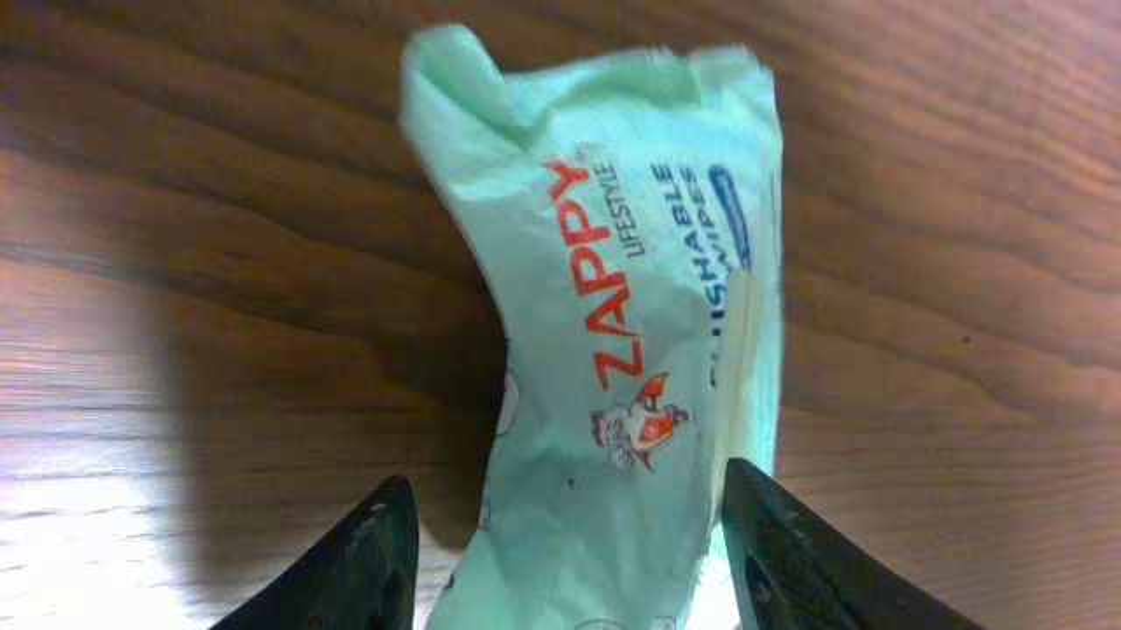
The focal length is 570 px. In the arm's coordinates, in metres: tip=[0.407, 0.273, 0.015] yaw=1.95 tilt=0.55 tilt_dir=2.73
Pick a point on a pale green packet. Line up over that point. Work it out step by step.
Pale green packet: at (601, 158)
Where the gripper would land: (548, 514)
Error right in the image: about 0.012 m
Error up in the image: about 0.063 m
Image right, in the arm's axes = (cos(yaw), sin(yaw)) = (cos(1.95), sin(1.95)) = (-0.370, 0.929)
Image up, in the arm's axes = (-sin(yaw), cos(yaw)) = (-0.929, -0.370)
Move = error right * image right + error up * image up = 0.012 * (-0.370, 0.929) + 0.063 * (-0.929, -0.370) = (-0.063, -0.012) m
Goal = tip + move = (0.407, 0.273) + (-0.063, -0.012) = (0.344, 0.261) m
Length of the move = sqrt((-0.063)^2 + (-0.012)^2) = 0.064 m
Already lined up (within 0.02 m)? 0.064 >= 0.02, so no
